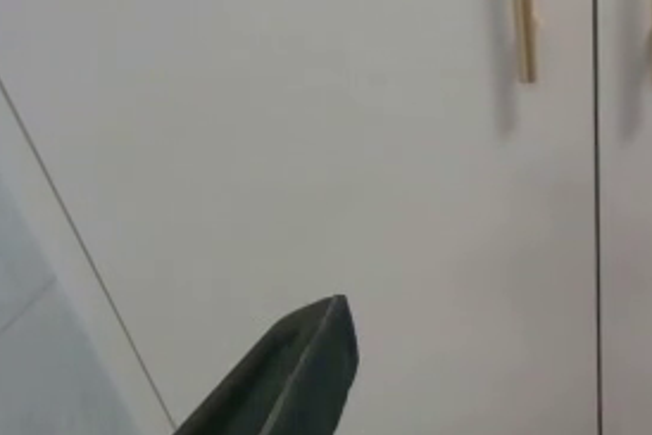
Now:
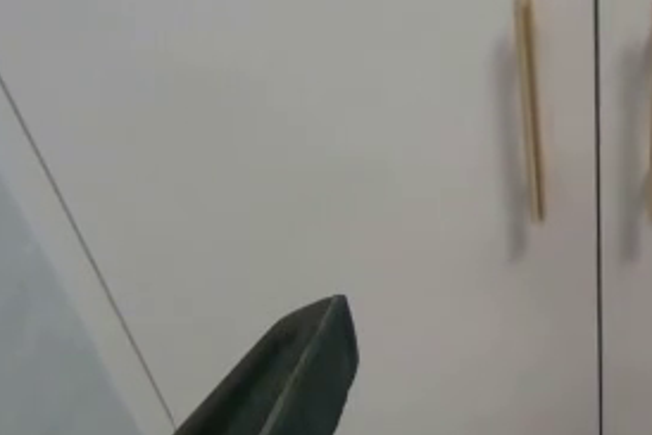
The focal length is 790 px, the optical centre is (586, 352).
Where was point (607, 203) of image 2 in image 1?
[607, 68]
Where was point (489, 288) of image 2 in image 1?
[474, 176]
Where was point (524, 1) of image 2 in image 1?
out of view
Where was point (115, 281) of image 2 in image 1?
[59, 171]
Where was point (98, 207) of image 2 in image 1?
[36, 79]
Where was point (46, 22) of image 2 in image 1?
out of view
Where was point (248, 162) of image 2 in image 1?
[202, 20]
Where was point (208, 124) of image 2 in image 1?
out of view
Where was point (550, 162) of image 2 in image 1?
[542, 18]
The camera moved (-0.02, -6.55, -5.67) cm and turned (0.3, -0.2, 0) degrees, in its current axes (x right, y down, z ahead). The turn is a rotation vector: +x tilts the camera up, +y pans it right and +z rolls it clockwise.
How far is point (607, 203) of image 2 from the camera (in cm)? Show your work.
In image 1: (607, 68)
Lens distortion: small
Corrected for the turn = (607, 68) rotated by (-0.3, 0.2, 0) degrees = (610, 73)
Parallax in y = 73 - 203 = -130 px
Pixels from centre = 73 - 352 = -279 px
Depth = (focal length * move down - pixels from centre * move ahead) / parallax = (790 * (-6.55) - (-279) * (-5.67)) / (-130) = (-5174.5 - 1581.93) / (-130) = -6756.43 / (-130) = 52.0 cm
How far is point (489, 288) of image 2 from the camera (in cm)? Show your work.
In image 1: (474, 176)
Lens distortion: small
Corrected for the turn = (474, 176) rotated by (-0.3, 0.2, 0) degrees = (477, 180)
Parallax in y = 180 - 288 = -108 px
Pixels from centre = 180 - 352 = -172 px
Depth = (focal length * move down - pixels from centre * move ahead) / parallax = (790 * (-6.55) - (-172) * (-5.67)) / (-108) = (-5174.5 - 975.24) / (-108) = -6149.74 / (-108) = 56.9 cm
